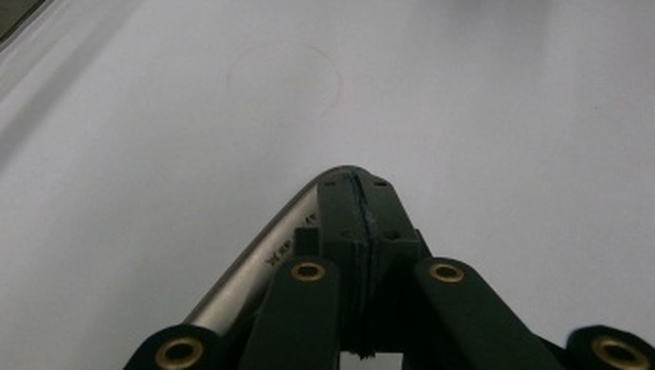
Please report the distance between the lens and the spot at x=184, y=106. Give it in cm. Somewhere near 13.4 centimeters.
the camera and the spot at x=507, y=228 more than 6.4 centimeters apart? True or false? True.
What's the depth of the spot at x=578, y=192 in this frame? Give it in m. Close to 0.128 meters.
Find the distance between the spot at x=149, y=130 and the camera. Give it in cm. It's about 12.9 centimeters away.
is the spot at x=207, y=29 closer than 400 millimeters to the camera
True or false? True.
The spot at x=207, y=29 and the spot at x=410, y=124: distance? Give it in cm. Straight line: 8.4 centimeters.
